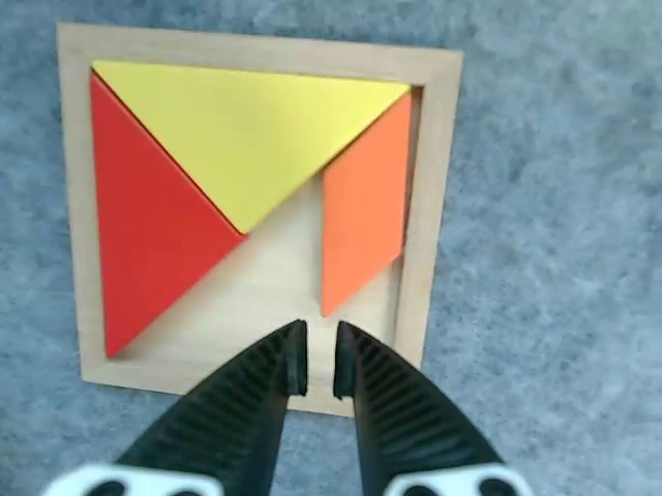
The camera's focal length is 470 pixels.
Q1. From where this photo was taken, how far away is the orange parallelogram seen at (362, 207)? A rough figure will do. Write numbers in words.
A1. fourteen centimetres

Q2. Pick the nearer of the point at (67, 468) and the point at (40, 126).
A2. the point at (40, 126)

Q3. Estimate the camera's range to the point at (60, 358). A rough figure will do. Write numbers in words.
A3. eighteen centimetres

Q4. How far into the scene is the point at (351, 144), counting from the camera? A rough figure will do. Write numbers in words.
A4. fourteen centimetres

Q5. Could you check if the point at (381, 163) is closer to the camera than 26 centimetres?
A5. yes

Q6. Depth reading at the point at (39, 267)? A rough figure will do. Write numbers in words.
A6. seventeen centimetres

